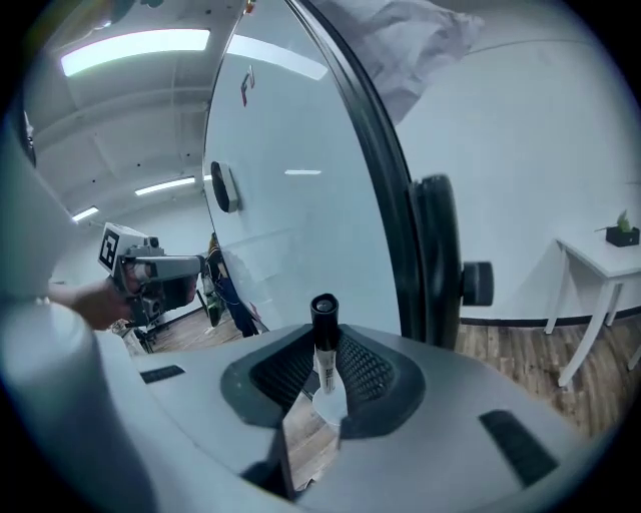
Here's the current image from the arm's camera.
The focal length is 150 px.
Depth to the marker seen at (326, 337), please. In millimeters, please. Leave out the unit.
99

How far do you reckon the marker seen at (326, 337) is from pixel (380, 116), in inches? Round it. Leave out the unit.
6

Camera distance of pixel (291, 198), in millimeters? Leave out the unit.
154

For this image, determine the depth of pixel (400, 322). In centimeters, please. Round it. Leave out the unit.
10

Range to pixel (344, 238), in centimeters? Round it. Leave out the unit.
12

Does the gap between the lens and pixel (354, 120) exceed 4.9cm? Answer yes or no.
yes

